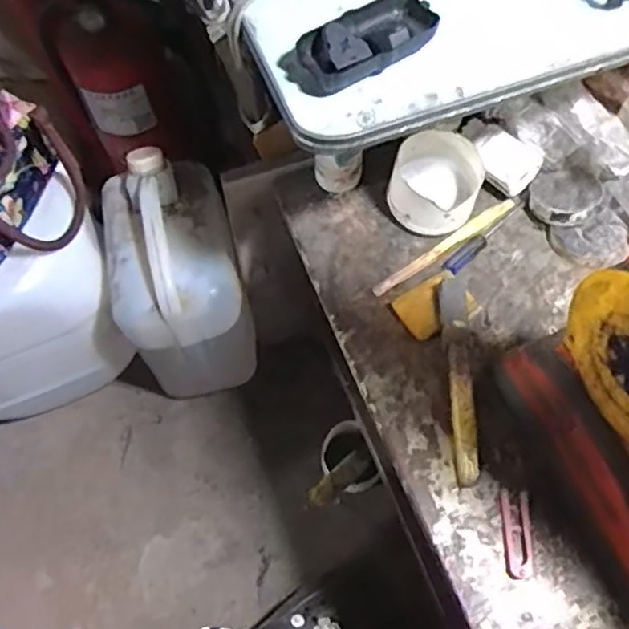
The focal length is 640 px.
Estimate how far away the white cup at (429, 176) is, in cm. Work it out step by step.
Edges: (435, 129), (435, 236)
True size: about 10.9 cm
Size in the image = 236 - 129 = 107 px
Distance = focal length * true size / size in the image = 640 * 10.9 / 107 = 65.2 cm
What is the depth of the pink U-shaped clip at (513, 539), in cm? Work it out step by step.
Edges: (507, 489), (516, 580)
True size: about 7.6 cm
Size in the image = sqrt((516 - 507)^2 + (580 - 489)^2) = 91 px
Distance = focal length * true size / size in the image = 640 * 7.6 / 91 = 53.5 cm
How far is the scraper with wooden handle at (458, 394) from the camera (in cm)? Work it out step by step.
Edges: (450, 274), (467, 488)
True size: about 19.5 cm
Size in the image = sqrt((467 - 450)^2 + (488 - 274)^2) = 215 px
Distance = focal length * true size / size in the image = 640 * 19.5 / 215 = 58.0 cm
